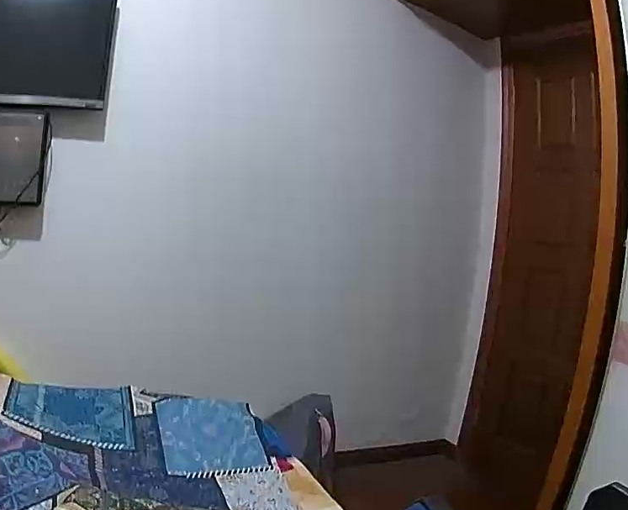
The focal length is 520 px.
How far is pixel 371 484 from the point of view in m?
1.97

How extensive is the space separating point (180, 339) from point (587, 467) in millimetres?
1323

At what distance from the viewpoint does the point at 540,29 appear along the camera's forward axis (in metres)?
2.06

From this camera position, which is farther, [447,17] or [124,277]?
[447,17]

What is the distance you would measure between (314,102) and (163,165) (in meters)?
0.62

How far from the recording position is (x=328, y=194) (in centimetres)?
192.5

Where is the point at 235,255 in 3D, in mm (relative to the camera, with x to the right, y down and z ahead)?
(-264, -1, 1751)

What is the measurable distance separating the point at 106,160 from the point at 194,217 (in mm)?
342

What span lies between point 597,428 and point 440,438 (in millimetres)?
1334

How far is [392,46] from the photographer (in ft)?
6.74

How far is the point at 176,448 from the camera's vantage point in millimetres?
862

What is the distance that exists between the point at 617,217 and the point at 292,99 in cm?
115.8

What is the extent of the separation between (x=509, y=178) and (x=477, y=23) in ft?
2.40

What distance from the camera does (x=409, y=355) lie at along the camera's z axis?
7.264 ft

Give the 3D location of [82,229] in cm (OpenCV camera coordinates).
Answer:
(-70.0, -9.4, 148.0)

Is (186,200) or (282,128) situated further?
(282,128)

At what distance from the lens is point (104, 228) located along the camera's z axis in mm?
1515

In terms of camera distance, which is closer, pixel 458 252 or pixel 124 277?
pixel 124 277

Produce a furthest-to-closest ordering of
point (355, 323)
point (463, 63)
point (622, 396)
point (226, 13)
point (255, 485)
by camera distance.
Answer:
point (463, 63) → point (355, 323) → point (226, 13) → point (622, 396) → point (255, 485)

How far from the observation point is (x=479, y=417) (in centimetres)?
222.3

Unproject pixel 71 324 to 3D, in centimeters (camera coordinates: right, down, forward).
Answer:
(-75.3, 20.5, 147.6)

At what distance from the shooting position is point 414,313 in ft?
7.21

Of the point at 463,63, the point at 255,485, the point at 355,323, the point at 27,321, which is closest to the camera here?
the point at 255,485
